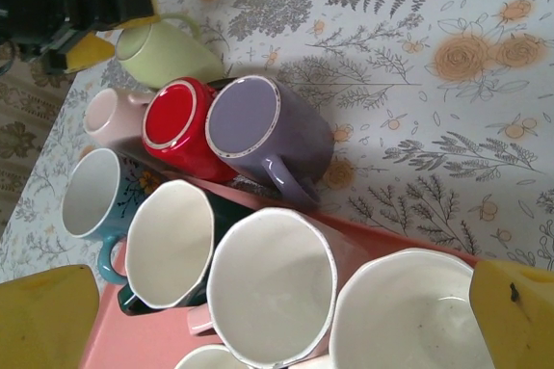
In this photo, which edge of the pink mug at pixel (108, 113) faces toward the purple mug at pixel (258, 123): right or left?
Right
From the camera's view, would pushing the purple mug at pixel (258, 123) on its left side make it slide toward the pink mug at pixel (108, 113)?
No
To grab the red mug at pixel (175, 123), should the gripper head left or right in the camera's view?
Left
Is the claim 'the red mug at pixel (175, 123) is not on the left side of the photo' correct?
No
